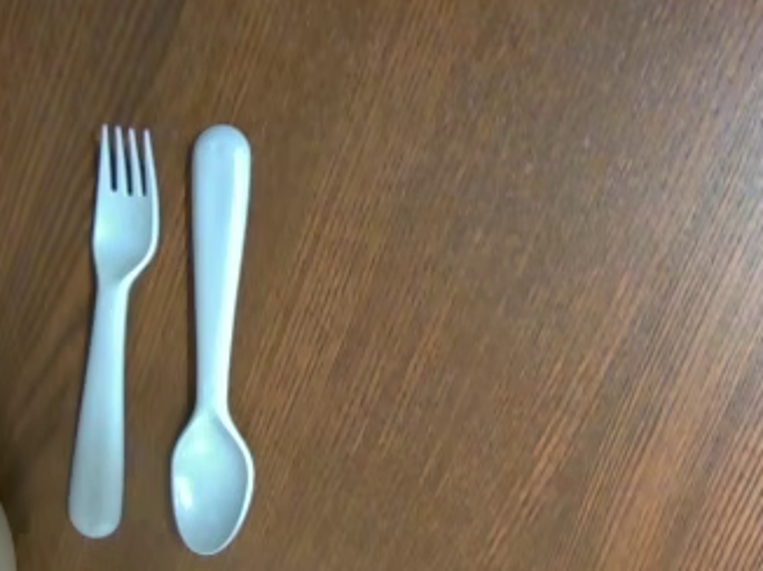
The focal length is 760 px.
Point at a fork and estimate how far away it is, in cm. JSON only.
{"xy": [113, 324], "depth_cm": 29.2}
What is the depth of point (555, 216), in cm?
27.2
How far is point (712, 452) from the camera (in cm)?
27.8
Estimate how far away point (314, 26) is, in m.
0.273
